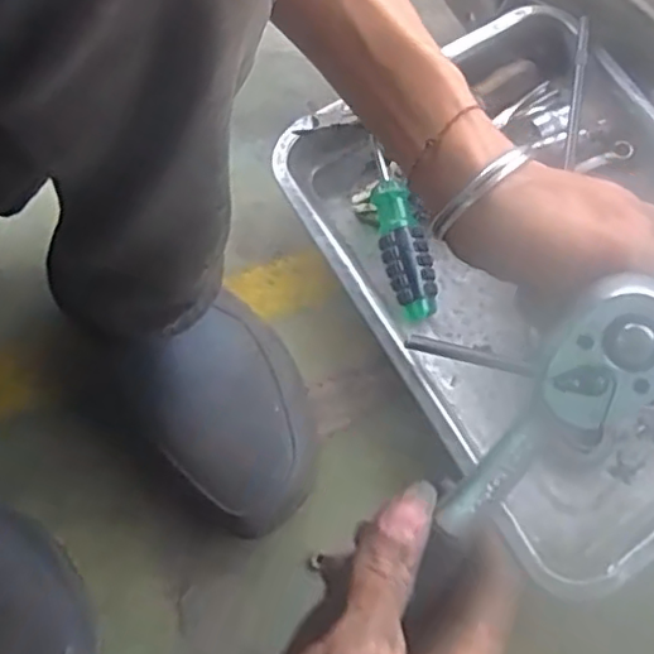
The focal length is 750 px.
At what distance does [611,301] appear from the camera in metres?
0.255

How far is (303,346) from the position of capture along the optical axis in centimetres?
58.6

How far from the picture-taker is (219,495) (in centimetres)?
51.8

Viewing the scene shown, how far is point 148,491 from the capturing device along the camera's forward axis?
22.30 inches

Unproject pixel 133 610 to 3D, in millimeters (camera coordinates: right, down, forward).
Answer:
(-114, 168, 556)

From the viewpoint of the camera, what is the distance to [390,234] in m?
0.560

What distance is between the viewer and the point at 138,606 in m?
0.556

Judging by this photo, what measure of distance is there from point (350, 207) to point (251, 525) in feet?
0.798

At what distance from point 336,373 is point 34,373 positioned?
0.214 meters

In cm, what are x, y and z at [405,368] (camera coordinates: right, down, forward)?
(5.7, 2.4, 53.0)

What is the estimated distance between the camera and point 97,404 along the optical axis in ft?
1.923

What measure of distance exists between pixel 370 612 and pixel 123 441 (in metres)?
0.331

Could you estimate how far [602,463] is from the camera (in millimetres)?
525

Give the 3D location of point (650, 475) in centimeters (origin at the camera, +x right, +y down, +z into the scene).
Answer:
(22.7, 10.0, 52.4)

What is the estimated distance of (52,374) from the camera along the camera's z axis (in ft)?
1.969
